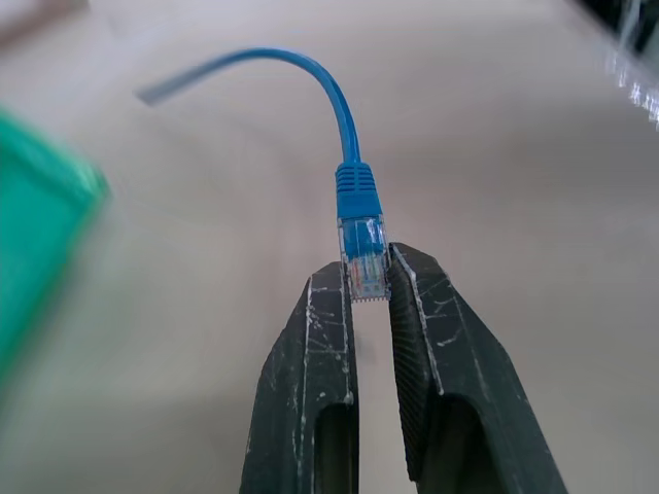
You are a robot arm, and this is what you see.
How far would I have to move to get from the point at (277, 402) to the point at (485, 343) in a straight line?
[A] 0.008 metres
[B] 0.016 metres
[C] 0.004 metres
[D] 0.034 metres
D
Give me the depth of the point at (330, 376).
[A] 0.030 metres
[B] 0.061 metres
B
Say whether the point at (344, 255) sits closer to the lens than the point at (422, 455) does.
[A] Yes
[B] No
B
